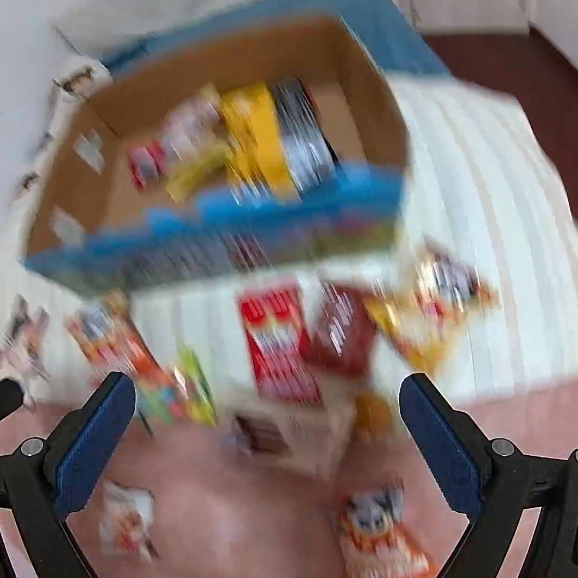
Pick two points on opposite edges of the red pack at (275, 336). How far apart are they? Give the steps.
Actual span ≈ 10.2 cm
Opposite edges: (266, 290), (290, 403)
Span in pixels = √((290 - 266)² + (403 - 290)²) = 116 px
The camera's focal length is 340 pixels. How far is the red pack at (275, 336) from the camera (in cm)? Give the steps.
Distance = focal length · actual span / span in pixels = 340 · 10.2 / 116 = 29.9 cm
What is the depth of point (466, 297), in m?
0.255
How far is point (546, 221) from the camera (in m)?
0.254
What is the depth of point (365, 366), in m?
0.265
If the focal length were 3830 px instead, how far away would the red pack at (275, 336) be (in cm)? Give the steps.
Distance = focal length · actual span / span in pixels = 3830 · 10.2 / 116 = 336.8 cm
